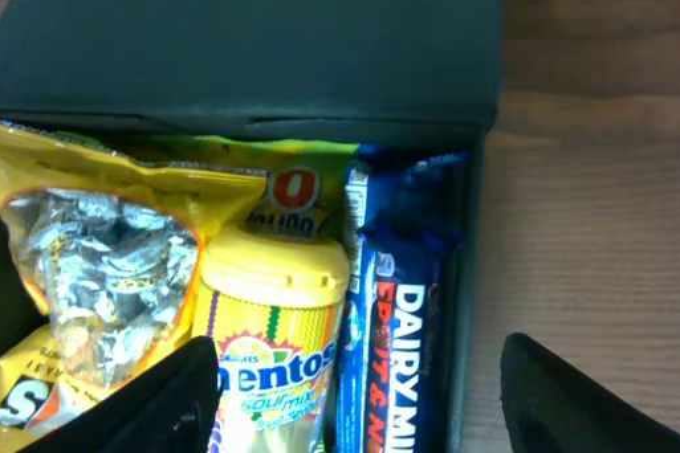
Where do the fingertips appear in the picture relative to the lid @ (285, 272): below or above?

Below.

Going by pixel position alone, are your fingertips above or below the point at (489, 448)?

Above.

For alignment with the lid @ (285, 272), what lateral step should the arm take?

2.3 centimeters left.

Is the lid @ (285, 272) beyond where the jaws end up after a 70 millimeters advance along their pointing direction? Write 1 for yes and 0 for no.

0

